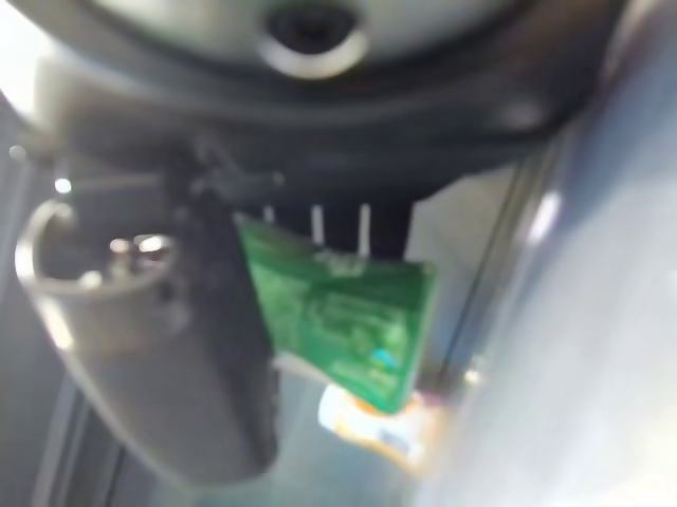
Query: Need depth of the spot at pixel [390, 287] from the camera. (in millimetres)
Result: 85
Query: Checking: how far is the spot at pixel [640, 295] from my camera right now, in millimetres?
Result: 76
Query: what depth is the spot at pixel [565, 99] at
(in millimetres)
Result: 48
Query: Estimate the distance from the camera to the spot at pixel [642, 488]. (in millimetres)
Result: 61
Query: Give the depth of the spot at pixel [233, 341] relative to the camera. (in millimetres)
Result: 68
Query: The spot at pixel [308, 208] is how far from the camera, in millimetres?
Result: 115
